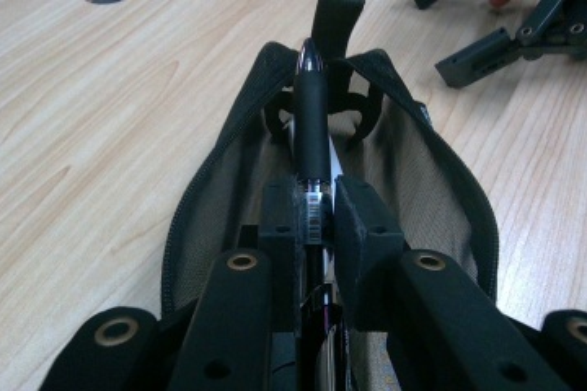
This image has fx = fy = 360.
<question>How wide do my fingers need to spread to hold the pen barrel at <312, 147> (cm)?</question>
<answer>1.0</answer>
<question>In this picture, how far from the camera is the pen barrel at <312, 147> (cm)?</question>
<answer>11.1</answer>
